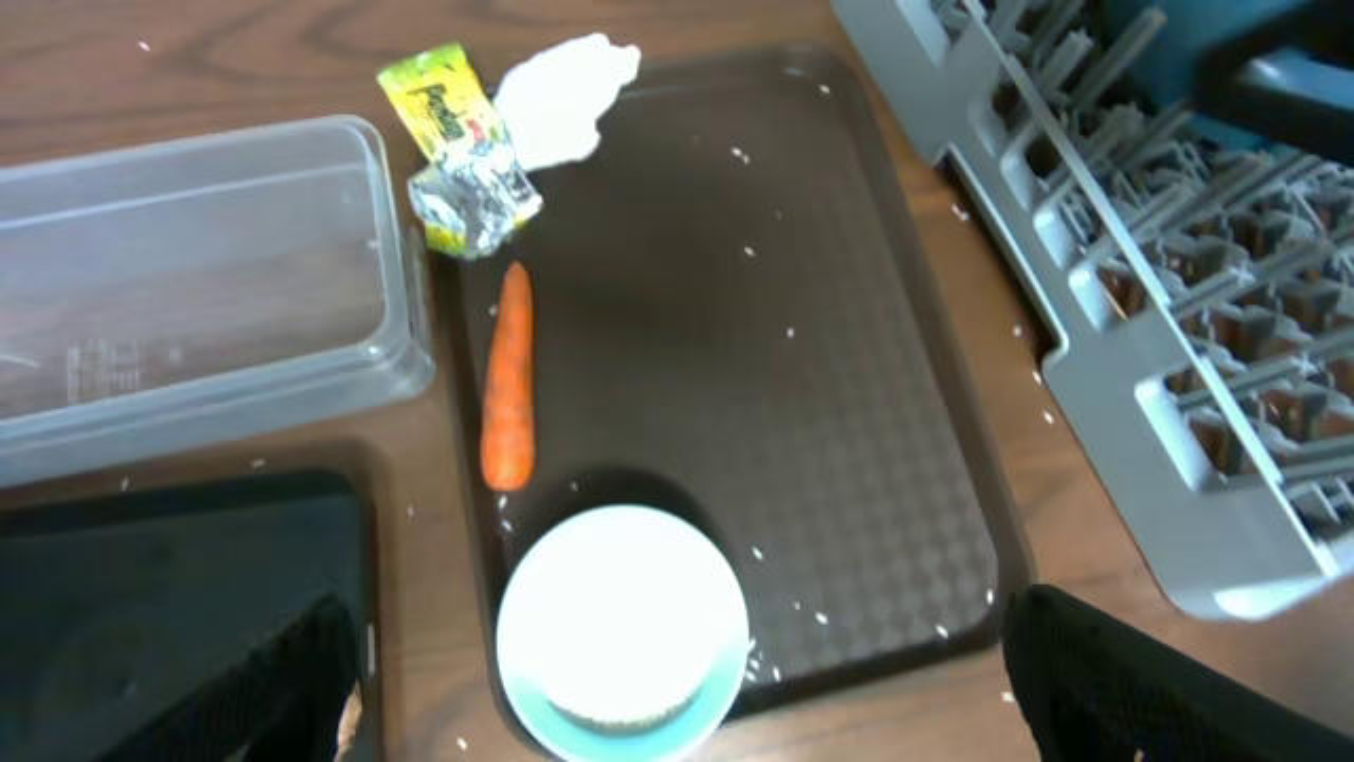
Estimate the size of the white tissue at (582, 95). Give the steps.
Actual size ≈ 9.2 cm
Edges: (509, 128), (635, 73)
Size in the image = √((635 - 509)² + (128 - 73)²) = 137 px
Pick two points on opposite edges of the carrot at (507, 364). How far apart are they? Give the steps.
Actual size ≈ 13.1 cm
Edges: (507, 269), (507, 490)
Size in the image = 490 - 269 = 221 px
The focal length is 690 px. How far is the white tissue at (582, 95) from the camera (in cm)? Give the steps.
Distance from the camera = focal length · actual size / size in the image = 690 · 9.2 / 137 = 46.3 cm
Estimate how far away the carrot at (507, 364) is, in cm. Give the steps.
Distance from the camera = focal length · actual size / size in the image = 690 · 13.1 / 221 = 40.9 cm
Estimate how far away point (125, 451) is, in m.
0.367
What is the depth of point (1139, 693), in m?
0.072
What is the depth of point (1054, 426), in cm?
41.9
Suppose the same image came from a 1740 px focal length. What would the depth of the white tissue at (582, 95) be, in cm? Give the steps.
Distance from the camera = focal length · actual size / size in the image = 1740 · 9.2 / 137 = 116.8 cm
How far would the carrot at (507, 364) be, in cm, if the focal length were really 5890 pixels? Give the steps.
Distance from the camera = focal length · actual size / size in the image = 5890 · 13.1 / 221 = 349.1 cm
